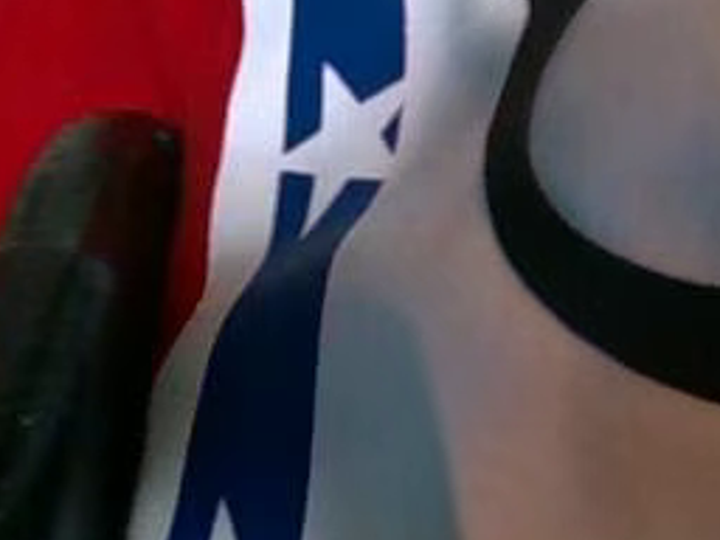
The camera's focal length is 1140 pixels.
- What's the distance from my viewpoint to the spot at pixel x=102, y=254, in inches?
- 3.0 inches.
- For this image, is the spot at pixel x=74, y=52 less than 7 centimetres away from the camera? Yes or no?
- No.
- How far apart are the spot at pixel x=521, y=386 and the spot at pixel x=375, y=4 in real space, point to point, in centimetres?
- 3.9 centimetres.
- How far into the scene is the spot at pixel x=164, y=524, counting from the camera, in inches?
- 2.9 inches.
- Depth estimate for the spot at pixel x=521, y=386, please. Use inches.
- 2.4 inches.
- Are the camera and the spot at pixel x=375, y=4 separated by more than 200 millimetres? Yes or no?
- No.
